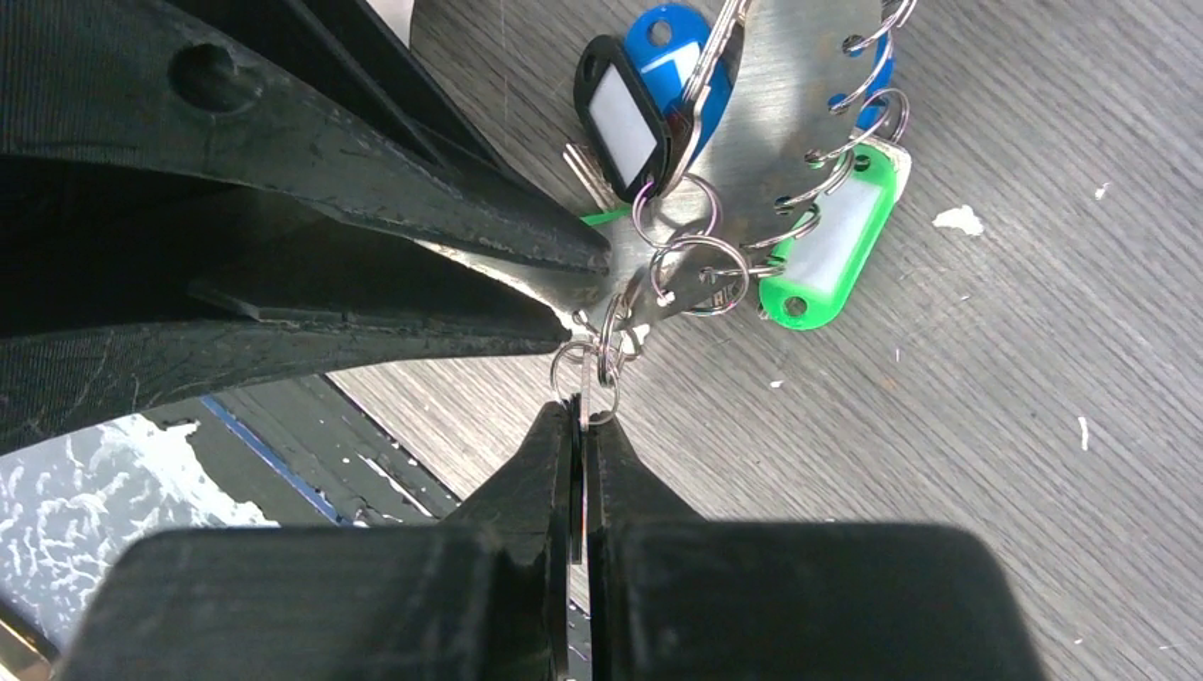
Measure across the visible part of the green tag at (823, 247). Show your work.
Real span ≈ 4.8 cm
Endpoints: (784, 326), (876, 145)
Span in pixels = sqrt((876 - 784)^2 + (326 - 145)^2) = 203 px
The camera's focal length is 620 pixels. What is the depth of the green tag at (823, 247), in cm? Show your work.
Distance = focal length * real span / span in pixels = 620 * 4.8 / 203 = 14.7 cm
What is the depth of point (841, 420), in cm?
17.6
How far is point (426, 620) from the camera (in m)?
0.031
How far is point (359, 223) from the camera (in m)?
0.096
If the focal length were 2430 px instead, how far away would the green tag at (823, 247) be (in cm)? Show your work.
Distance = focal length * real span / span in pixels = 2430 * 4.8 / 203 = 57.5 cm
